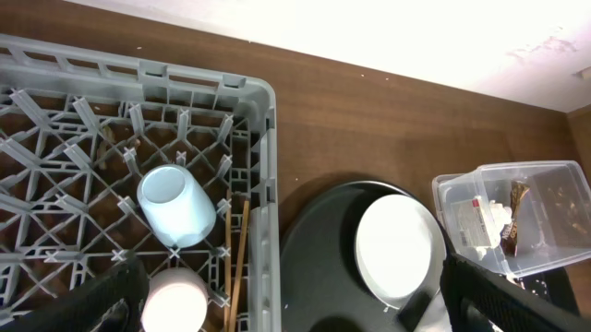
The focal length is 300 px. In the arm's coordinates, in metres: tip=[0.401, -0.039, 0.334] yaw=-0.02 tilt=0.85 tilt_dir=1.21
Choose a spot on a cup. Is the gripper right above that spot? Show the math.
Cup: pixel (175, 202)
Where the gripper would land: (201, 268)
Error right in the picture ≈ -0.041 m
Error up in the picture ≈ 0.063 m
Picture right, in the arm's axes = (cos(yaw), sin(yaw)) = (cos(-0.02), sin(-0.02)) = (1.000, -0.020)
Picture up, in the arm's axes = (-sin(yaw), cos(yaw)) = (0.020, 1.000)
Move = error right × picture right + error up × picture up = -0.041 × (1.000, -0.020) + 0.063 × (0.020, 1.000) = (-0.040, 0.064) m
Target = tip + move = (0.401, -0.039) + (-0.040, 0.064) = (0.361, 0.025) m
Distance to move = √((-0.040)² + 0.064²) = 0.075 m
Lined up (within 0.02 m)? 0.075 ≥ 0.02, so no
